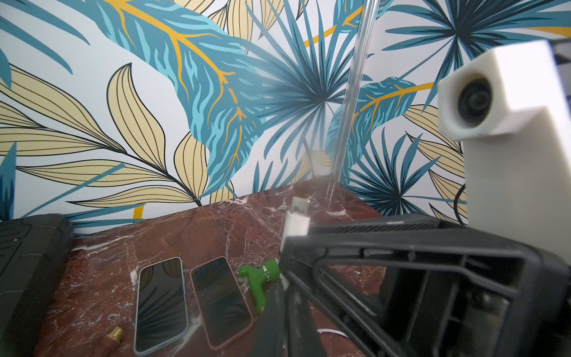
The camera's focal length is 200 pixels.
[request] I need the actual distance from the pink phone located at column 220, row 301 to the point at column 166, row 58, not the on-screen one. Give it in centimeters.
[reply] roughly 46.6 cm
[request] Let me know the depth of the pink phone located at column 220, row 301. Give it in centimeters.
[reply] It's 35.9 cm away.
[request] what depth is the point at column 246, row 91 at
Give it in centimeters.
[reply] Approximately 53.8 cm.
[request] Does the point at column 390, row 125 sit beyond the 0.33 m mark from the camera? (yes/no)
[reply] Yes
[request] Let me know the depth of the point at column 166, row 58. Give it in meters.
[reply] 0.418 m or so.
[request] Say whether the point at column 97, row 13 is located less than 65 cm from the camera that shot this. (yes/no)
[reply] Yes
